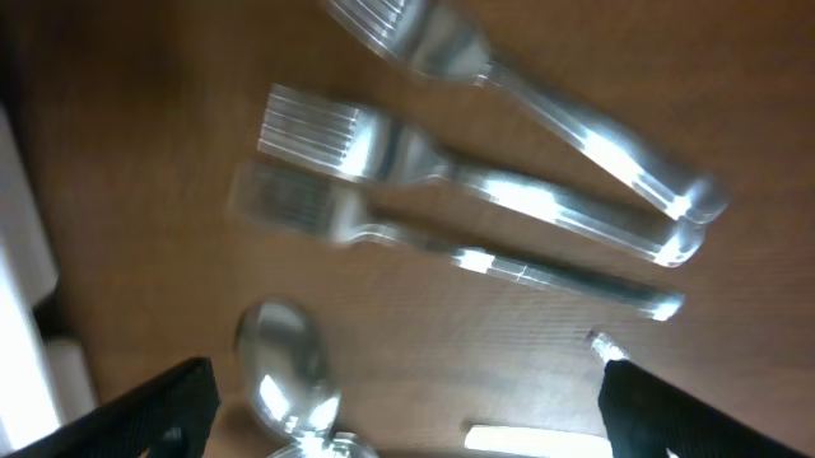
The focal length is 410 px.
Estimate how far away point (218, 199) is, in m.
0.177
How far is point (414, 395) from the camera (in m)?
0.198
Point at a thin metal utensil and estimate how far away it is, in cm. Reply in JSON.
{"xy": [284, 197], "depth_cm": 17.7}
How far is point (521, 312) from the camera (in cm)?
19.1
